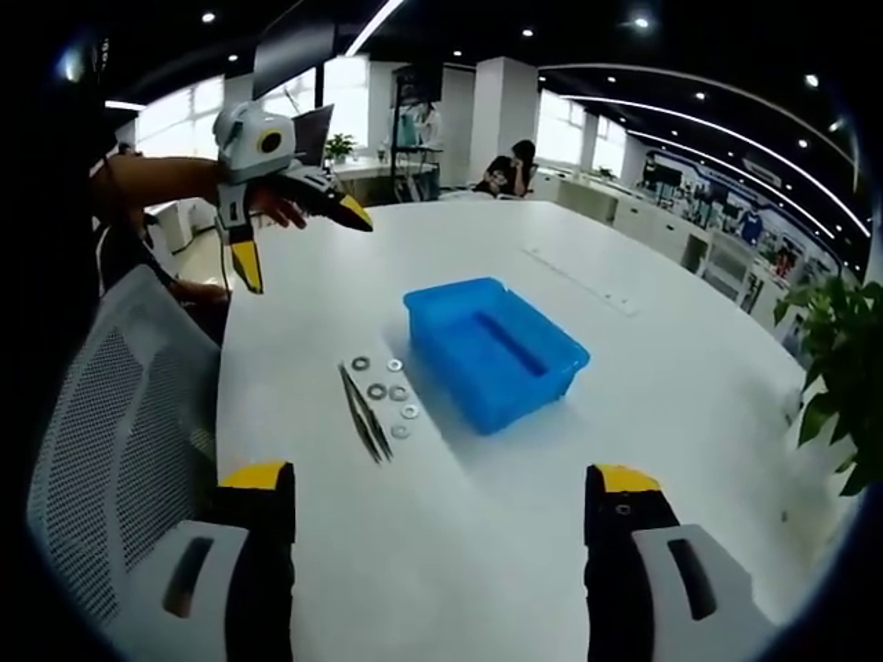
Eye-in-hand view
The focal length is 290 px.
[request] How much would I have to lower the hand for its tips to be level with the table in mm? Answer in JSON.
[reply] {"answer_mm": 86}
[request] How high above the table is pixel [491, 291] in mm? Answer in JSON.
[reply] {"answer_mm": 40}
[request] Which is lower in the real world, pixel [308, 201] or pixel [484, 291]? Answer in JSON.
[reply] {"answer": "pixel [484, 291]"}
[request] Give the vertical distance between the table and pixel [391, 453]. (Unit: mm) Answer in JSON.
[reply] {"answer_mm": 0}
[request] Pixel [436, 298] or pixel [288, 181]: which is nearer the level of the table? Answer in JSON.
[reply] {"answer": "pixel [436, 298]"}
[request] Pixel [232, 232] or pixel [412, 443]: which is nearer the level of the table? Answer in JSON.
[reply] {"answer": "pixel [412, 443]"}
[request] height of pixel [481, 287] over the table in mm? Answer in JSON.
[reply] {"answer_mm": 43}
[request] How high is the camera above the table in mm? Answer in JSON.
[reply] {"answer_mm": 212}
